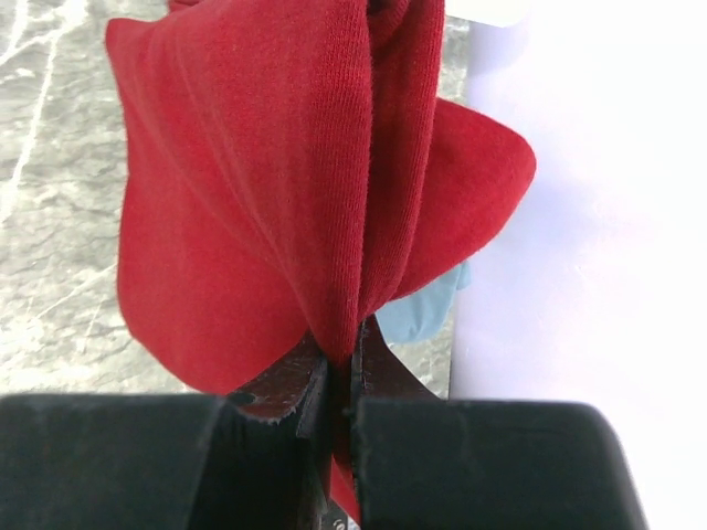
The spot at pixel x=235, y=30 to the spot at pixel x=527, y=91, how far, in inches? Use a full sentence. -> In the real scene, the spot at pixel x=235, y=30 and the spot at pixel x=527, y=91 are separated by 15.8 in, point to point.
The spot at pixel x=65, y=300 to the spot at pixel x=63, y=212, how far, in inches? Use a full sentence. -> In the real scene, the spot at pixel x=65, y=300 and the spot at pixel x=63, y=212 are separated by 2.6 in, point to point.
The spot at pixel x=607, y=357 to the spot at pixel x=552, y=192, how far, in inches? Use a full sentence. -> In the real scene, the spot at pixel x=607, y=357 and the spot at pixel x=552, y=192 are separated by 6.7 in, point to point.
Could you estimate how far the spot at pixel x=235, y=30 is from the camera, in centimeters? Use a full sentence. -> Along the camera's viewing axis, the spot at pixel x=235, y=30 is 13.6 cm out.
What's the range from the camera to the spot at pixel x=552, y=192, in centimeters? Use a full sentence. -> The spot at pixel x=552, y=192 has a depth from the camera of 44.3 cm.
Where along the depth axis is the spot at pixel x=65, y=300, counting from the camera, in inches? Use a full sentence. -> The estimated depth of the spot at pixel x=65, y=300 from the camera is 12.5 in.
